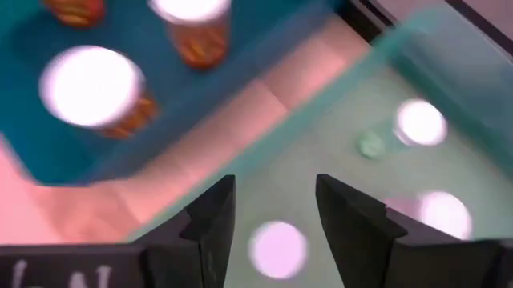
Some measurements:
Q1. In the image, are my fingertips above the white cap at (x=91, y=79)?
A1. no

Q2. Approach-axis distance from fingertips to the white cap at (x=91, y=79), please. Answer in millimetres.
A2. 38

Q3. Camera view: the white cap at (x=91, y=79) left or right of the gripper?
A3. left

